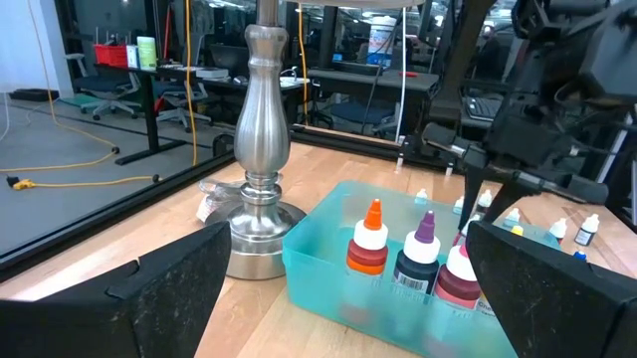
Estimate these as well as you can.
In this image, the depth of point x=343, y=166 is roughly 0.70 m.
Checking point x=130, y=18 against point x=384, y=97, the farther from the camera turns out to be point x=130, y=18.
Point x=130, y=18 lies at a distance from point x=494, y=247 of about 4.34 m.
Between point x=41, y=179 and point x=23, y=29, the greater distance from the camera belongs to point x=23, y=29.
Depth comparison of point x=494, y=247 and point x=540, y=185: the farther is point x=540, y=185.
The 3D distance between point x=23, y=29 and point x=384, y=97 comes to 3.95 m.
